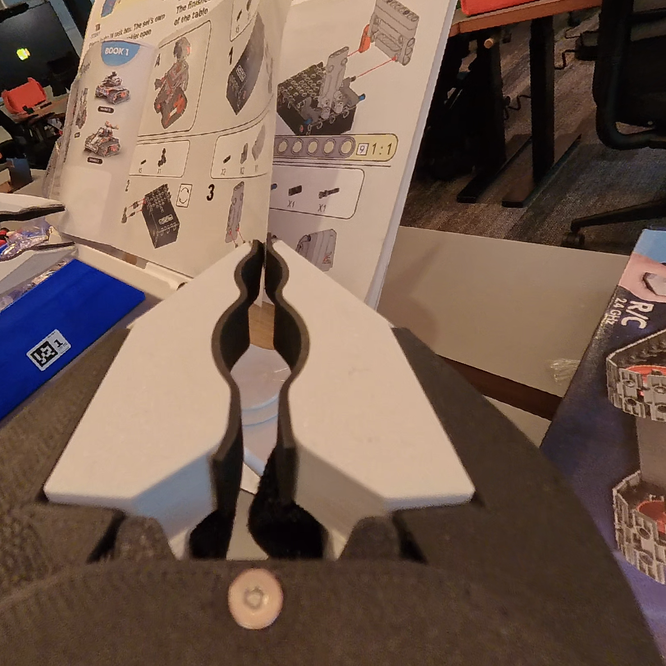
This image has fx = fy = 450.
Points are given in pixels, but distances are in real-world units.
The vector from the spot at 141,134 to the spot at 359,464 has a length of 9.6 inches.
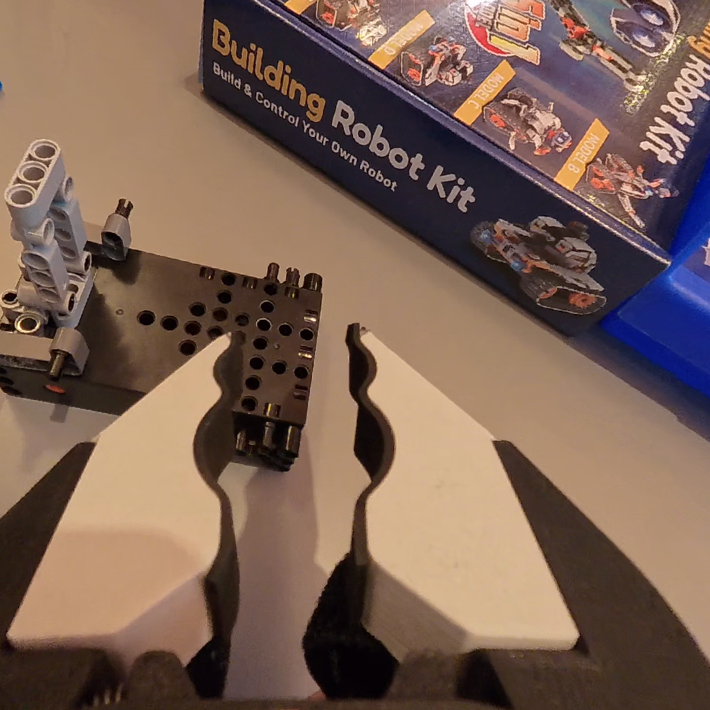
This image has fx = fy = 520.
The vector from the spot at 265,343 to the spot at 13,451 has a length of 3.7 inches.
